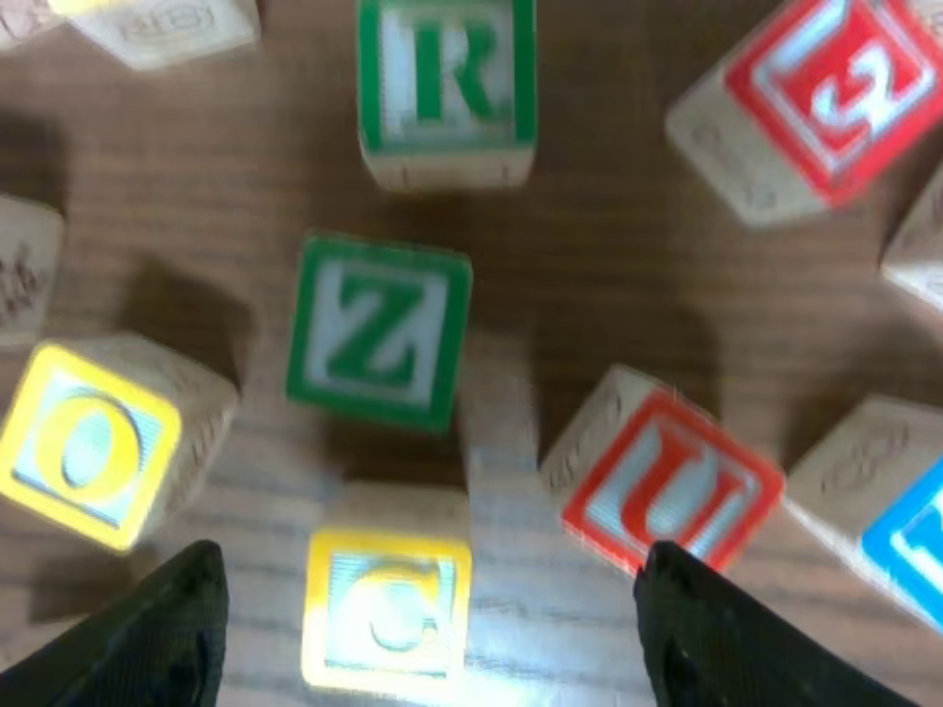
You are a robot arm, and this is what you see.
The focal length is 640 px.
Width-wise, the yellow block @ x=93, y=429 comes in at 1.2 inches.
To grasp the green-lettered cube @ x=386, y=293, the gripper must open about 1.1 inches.
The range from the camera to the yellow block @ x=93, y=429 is 4.4 inches.
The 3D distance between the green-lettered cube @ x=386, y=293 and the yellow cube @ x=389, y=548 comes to 1.8 inches.
